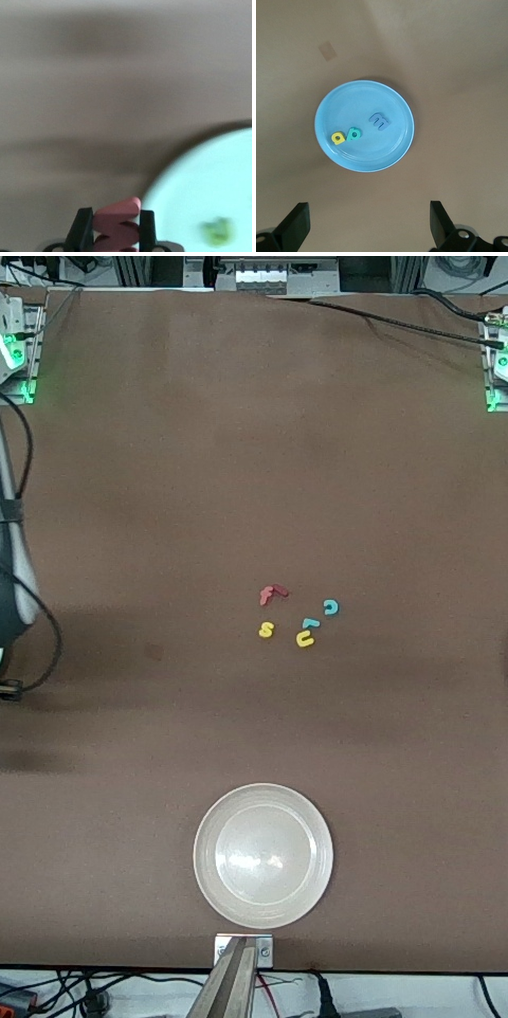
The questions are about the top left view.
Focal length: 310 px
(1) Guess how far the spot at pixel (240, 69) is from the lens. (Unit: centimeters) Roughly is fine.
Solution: As far as I can tell, the spot at pixel (240, 69) is 23 cm from the camera.
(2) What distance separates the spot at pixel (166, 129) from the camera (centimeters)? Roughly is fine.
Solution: The spot at pixel (166, 129) sits 25 cm from the camera.
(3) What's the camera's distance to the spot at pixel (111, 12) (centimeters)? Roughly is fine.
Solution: In this image, the depth of the spot at pixel (111, 12) is roughly 22 cm.
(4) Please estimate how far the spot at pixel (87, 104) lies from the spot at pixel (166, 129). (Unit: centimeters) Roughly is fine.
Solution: The direct distance between the spot at pixel (87, 104) and the spot at pixel (166, 129) works out to 7 cm.
